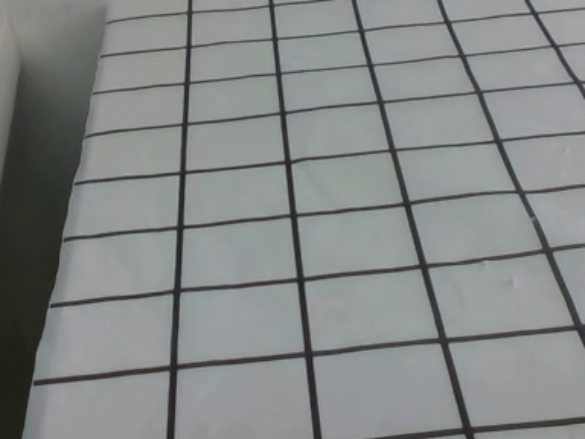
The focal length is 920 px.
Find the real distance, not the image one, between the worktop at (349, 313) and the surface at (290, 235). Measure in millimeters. Somewhere around 53 millimeters.
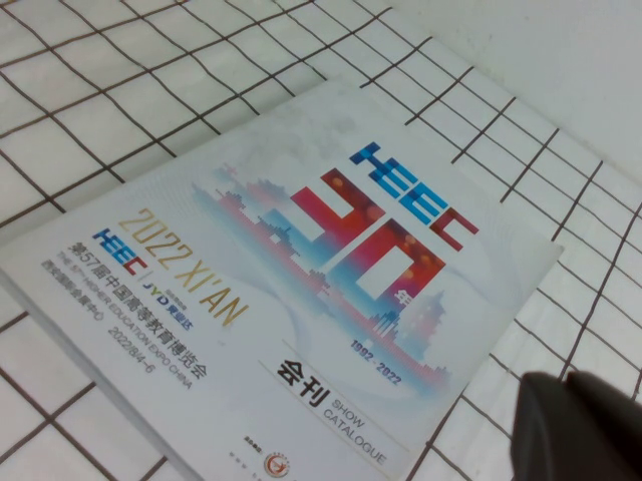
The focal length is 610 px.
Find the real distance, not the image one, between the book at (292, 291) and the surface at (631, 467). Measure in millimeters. Somewhere around 268 millimeters.
